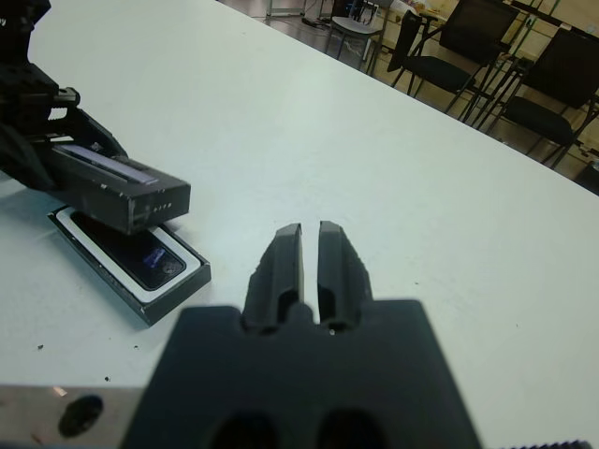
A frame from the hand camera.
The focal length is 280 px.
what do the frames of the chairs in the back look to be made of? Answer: They look like metal tubing.
How much farther into the scene does the spot at pixel [255, 226] lie than the spot at pixel [182, 275]? Reply in plain English. Answer: The depth gap between the spot at pixel [182, 275] and the farther spot at pixel [255, 226] is 6.8 centimetres.
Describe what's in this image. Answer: A gripper at the left holds a dark box lid over an open box with a phone inside on a white table, with another gripper's jaws in the foreground and black chairs in the background.
Does the camera see the spot at pixel [355, 143] from a shorter distance than the box near [179, 291]? Answer: No.
